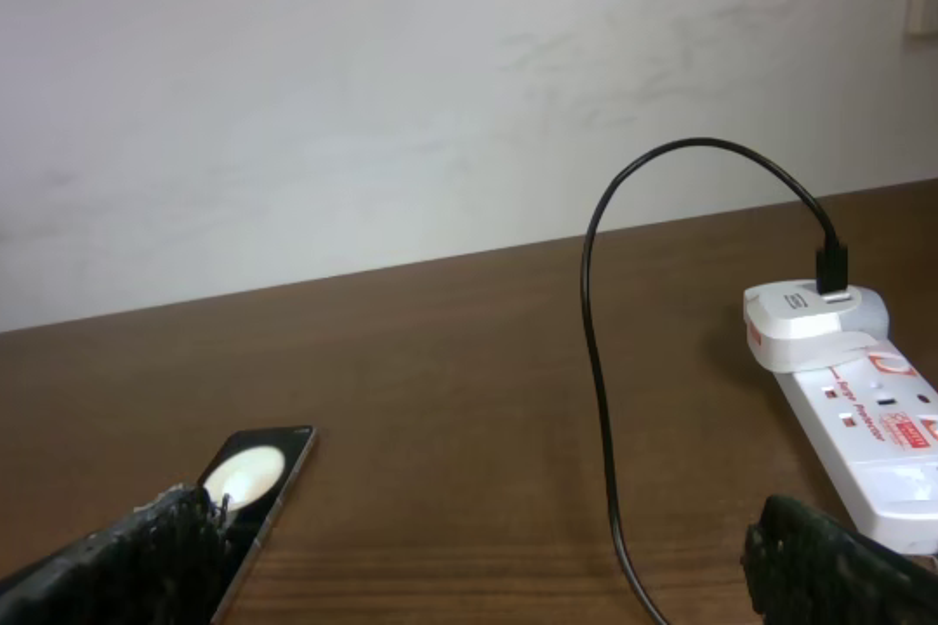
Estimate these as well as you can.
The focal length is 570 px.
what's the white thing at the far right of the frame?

It's a surge protector power strip with a white adapter plugged into it.

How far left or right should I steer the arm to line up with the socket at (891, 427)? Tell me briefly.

For the socket at (891, 427): 19.5 centimeters to the right.

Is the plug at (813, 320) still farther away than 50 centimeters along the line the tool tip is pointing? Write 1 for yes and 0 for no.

0

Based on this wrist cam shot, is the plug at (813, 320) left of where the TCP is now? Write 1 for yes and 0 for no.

0

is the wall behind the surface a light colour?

Yes, it's whitish grey.

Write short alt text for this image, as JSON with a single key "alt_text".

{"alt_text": "Wrist camera view of a brown wooden surface with a white power strip, a plugged-in black cable and a dark flat device, with dark gripper fingers at the bottom edge."}

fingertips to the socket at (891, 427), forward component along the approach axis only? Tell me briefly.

Still 15.4 centimeters.

